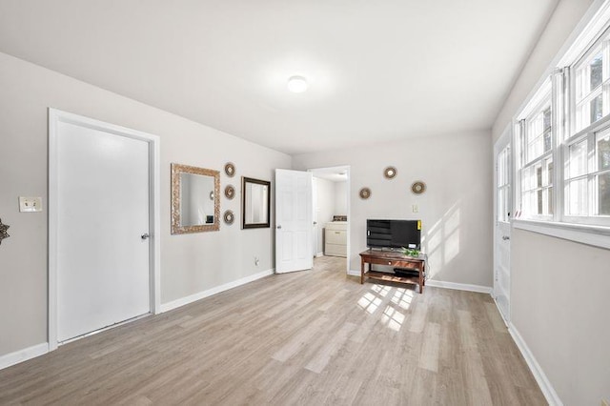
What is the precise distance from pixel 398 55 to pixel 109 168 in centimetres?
296

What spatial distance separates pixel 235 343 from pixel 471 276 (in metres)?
3.51

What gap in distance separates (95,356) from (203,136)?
8.82 feet

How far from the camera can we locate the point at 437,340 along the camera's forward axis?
7.92 feet

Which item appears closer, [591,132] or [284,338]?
[591,132]

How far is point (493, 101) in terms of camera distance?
2846mm

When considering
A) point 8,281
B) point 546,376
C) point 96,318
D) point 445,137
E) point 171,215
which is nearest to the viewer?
point 546,376

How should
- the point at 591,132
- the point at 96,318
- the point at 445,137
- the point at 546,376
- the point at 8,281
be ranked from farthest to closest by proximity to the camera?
the point at 445,137
the point at 96,318
the point at 8,281
the point at 546,376
the point at 591,132

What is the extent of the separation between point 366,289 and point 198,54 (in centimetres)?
362

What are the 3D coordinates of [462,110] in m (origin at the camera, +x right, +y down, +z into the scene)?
(1.91, -1.12, 3.11)

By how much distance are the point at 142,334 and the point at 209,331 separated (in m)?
0.64

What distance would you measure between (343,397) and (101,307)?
2517 mm

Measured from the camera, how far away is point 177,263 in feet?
10.7

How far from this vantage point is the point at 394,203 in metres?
4.45

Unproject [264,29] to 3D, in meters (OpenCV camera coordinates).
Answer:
(-0.27, -1.17, 1.73)

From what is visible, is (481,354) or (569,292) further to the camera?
(481,354)

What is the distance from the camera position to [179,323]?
278 centimetres

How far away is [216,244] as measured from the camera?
382 centimetres

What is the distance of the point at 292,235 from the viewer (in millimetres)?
5082

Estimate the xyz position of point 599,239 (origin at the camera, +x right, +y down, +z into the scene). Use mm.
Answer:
(1250, 156, 1093)

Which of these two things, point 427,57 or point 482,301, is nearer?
point 427,57

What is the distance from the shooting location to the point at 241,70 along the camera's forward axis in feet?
7.31

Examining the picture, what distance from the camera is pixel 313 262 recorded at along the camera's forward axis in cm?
579
